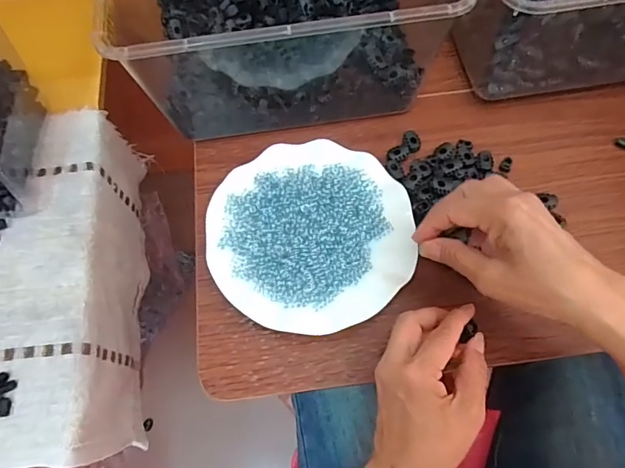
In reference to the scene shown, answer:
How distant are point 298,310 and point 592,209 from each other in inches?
11.59

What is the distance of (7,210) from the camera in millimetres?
447

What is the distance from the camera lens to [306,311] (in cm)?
36.9

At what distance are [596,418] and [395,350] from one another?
0.936ft

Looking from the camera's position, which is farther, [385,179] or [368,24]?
[385,179]

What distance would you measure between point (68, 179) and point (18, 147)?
5.5 cm

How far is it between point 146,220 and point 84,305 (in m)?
0.397

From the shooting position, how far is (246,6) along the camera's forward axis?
0.466m

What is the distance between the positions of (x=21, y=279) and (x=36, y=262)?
21mm

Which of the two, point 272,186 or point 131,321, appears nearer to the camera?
point 272,186

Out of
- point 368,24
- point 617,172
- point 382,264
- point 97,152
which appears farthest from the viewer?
point 97,152

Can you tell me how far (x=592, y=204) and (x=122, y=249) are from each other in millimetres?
508

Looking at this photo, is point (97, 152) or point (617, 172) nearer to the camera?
point (617, 172)

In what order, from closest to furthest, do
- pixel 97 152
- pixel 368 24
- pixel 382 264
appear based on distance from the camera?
pixel 368 24 → pixel 382 264 → pixel 97 152

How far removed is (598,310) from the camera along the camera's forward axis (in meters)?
0.274

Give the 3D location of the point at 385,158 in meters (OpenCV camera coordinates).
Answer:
(0.074, -0.076, 0.436)

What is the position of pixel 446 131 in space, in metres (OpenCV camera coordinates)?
(0.139, -0.107, 0.452)

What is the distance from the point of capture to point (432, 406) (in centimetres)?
29.5

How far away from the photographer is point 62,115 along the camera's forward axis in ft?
1.658

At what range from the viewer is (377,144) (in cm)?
44.8

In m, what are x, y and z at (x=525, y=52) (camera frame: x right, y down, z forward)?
(0.215, -0.183, 0.439)

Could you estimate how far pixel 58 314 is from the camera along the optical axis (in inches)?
16.39

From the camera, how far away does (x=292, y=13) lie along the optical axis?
480 mm
